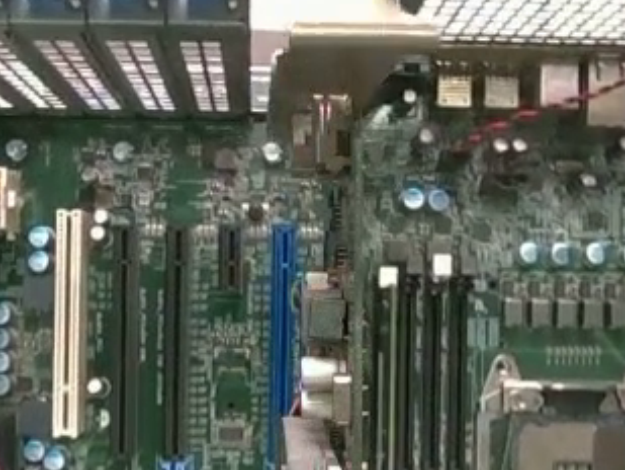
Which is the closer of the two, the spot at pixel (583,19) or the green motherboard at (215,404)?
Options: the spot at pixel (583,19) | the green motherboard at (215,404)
the spot at pixel (583,19)

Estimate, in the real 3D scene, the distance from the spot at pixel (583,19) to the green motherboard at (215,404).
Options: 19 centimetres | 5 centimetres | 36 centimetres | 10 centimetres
19 centimetres

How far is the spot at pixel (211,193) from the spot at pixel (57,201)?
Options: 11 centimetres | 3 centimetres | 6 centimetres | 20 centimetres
6 centimetres

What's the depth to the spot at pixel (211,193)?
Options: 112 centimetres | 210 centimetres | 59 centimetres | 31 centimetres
31 centimetres

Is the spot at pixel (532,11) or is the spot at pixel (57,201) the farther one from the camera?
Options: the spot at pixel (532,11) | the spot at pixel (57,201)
the spot at pixel (57,201)

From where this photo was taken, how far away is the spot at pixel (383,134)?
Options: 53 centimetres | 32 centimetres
32 centimetres

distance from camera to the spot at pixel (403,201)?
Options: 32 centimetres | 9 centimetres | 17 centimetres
32 centimetres

